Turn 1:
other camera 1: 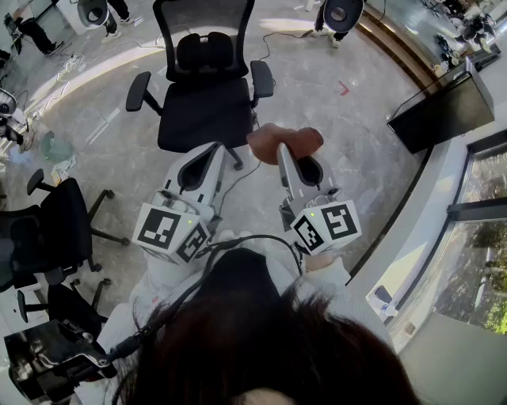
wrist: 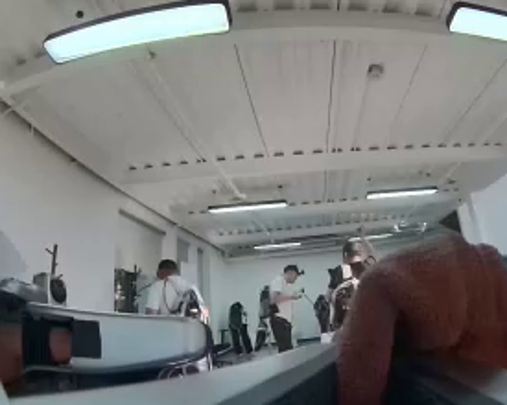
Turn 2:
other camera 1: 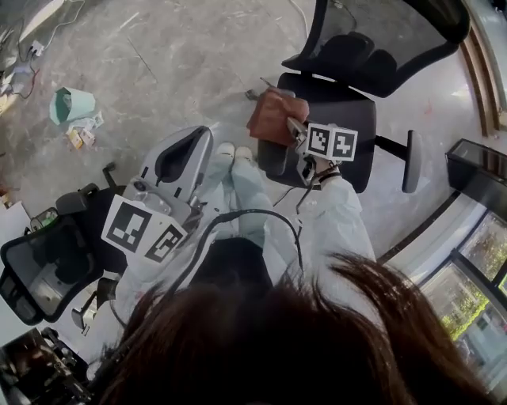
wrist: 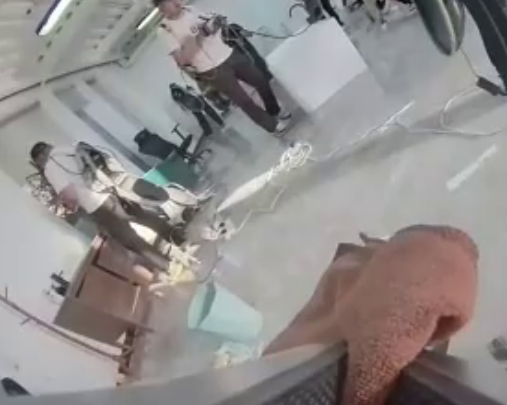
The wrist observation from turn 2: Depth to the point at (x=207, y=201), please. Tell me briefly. Its depth is about 3.5 m.
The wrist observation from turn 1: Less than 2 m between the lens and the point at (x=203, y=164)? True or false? False.
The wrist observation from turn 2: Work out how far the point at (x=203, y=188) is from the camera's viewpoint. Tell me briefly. The point at (x=203, y=188) sits about 4.0 m away.
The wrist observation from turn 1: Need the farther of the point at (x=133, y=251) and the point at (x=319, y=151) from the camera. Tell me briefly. The point at (x=133, y=251) is deeper.
